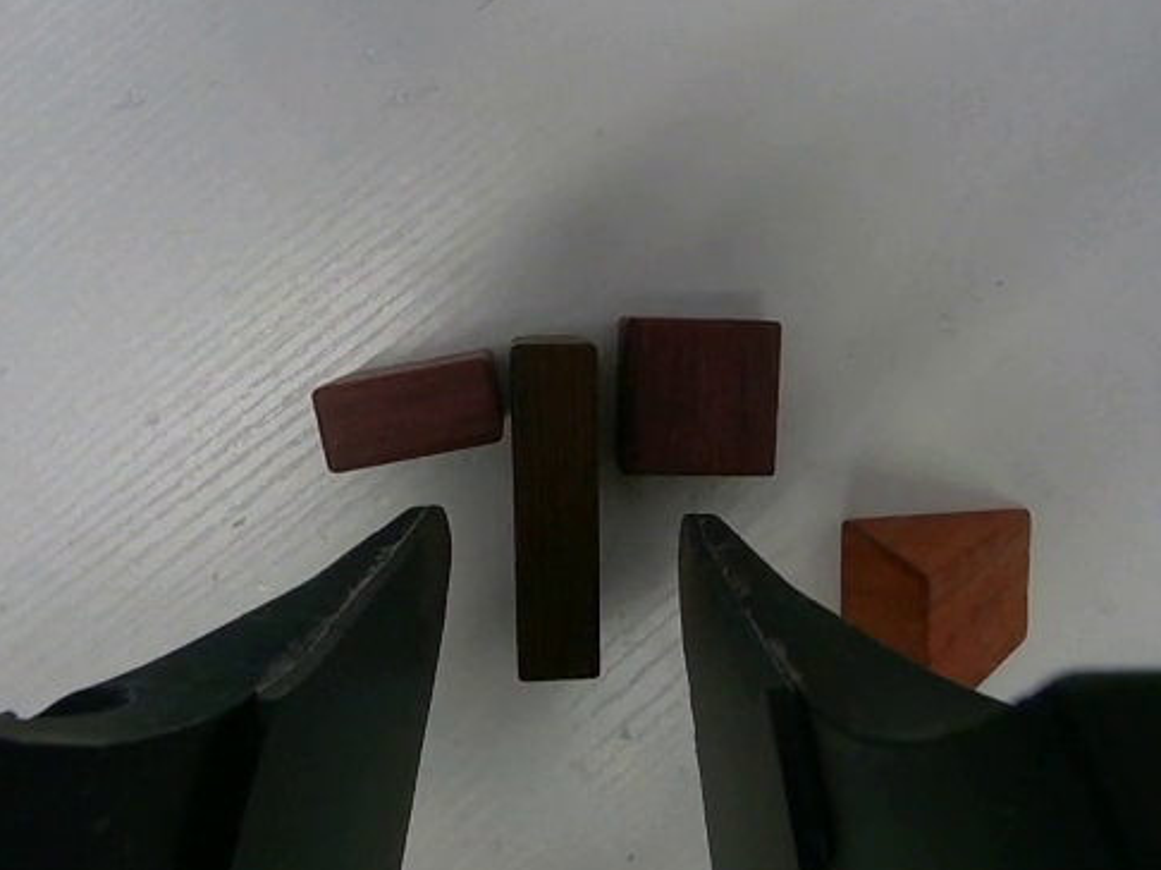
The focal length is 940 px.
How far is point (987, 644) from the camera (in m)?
0.181
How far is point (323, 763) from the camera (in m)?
0.087
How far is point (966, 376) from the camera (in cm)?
19.3
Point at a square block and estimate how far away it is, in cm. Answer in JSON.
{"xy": [698, 393], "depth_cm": 17.4}
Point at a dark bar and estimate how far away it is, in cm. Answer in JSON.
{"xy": [553, 507], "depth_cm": 15.8}
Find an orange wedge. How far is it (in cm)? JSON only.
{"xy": [940, 586], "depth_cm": 15.9}
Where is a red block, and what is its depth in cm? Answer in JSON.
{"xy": [404, 414], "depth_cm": 15.4}
